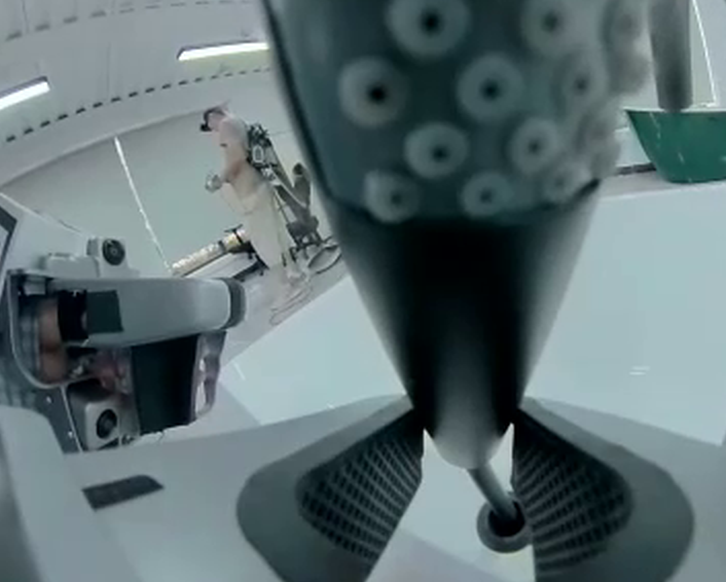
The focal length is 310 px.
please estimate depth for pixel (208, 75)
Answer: 417.4 centimeters.
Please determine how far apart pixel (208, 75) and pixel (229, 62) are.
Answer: I'd say 40.6 centimeters.
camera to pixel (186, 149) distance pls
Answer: 462.6 centimeters from the camera.
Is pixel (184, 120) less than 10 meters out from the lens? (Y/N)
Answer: Y
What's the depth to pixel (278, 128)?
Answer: 496.6 centimeters from the camera.
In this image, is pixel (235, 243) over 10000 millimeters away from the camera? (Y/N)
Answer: N
